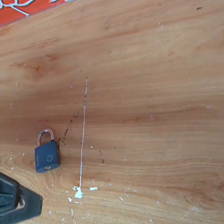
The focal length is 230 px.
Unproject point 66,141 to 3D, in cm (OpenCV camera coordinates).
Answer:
(-6.8, 4.0, 33.3)

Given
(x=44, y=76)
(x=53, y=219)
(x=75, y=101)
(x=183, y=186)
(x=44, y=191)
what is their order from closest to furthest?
1. (x=183, y=186)
2. (x=53, y=219)
3. (x=44, y=191)
4. (x=75, y=101)
5. (x=44, y=76)

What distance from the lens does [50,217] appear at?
11.24 inches

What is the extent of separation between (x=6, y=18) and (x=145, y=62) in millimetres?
431

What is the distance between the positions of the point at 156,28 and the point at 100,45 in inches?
3.38

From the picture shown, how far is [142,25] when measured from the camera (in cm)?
38.3

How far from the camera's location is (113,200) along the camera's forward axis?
0.898 ft

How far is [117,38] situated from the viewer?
1.276 feet

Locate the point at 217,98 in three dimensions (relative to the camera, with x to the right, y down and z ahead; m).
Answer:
(0.109, -0.013, 0.293)

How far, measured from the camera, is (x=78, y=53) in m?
0.407

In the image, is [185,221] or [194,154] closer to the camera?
[185,221]

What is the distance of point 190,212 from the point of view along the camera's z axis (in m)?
0.248

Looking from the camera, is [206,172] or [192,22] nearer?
[206,172]

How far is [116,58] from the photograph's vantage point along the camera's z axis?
371 millimetres

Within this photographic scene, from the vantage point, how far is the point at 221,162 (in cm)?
26.1

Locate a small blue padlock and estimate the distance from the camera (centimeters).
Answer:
(47, 154), 31.5 centimeters

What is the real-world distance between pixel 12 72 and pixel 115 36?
22.5 centimetres

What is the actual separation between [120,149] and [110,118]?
0.046 meters
